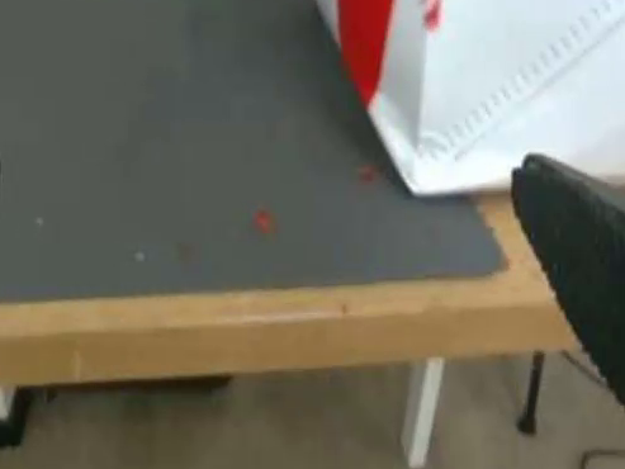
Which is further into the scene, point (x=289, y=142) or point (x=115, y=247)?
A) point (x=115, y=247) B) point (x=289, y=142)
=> B
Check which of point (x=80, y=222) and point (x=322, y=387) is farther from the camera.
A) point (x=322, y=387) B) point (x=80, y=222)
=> A
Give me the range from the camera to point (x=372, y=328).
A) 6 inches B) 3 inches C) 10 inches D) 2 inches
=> C
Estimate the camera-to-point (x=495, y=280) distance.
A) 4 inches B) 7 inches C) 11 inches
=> C
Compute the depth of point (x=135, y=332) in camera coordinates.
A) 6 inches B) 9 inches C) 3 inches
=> B
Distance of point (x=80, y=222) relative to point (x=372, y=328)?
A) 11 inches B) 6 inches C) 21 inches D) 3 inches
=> B
